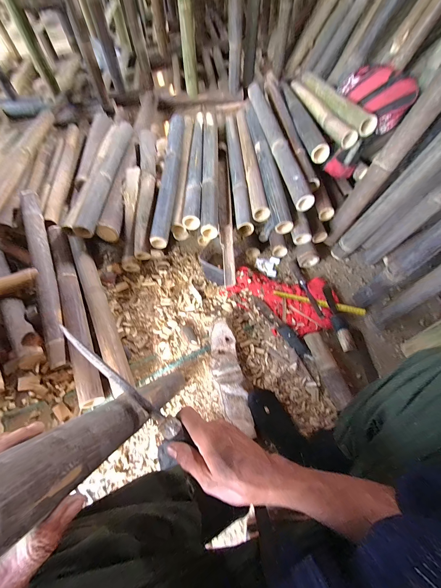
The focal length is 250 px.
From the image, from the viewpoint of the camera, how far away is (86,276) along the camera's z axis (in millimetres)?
825

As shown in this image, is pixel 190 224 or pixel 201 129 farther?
pixel 201 129

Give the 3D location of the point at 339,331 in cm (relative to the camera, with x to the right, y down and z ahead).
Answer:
(35.9, 11.2, 75.4)

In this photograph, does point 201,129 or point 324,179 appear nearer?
point 324,179

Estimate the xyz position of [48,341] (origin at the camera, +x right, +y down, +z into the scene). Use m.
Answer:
(-0.493, 0.137, 0.716)

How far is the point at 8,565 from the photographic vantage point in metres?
0.175

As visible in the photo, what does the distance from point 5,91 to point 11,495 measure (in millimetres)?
1994

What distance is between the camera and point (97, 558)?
0.285 metres

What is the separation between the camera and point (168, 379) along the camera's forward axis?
1.822 feet

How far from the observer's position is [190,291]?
85.2cm

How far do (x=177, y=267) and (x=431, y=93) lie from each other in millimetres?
816

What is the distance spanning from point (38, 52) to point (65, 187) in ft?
2.402

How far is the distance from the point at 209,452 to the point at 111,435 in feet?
0.383

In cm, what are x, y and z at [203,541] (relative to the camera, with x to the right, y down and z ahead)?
(-3.0, 42.4, 42.8)

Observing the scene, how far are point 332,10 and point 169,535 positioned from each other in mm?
2062

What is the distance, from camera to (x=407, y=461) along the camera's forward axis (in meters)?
0.364

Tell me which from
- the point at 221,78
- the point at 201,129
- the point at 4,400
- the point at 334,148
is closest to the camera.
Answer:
the point at 4,400

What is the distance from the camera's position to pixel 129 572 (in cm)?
30.0

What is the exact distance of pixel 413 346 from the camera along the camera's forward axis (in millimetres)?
697

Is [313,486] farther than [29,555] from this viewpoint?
Yes

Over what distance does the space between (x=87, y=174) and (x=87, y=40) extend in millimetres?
773

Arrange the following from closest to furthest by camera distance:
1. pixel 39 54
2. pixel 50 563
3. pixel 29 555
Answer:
pixel 29 555 → pixel 50 563 → pixel 39 54

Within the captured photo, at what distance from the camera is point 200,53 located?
1.659 m
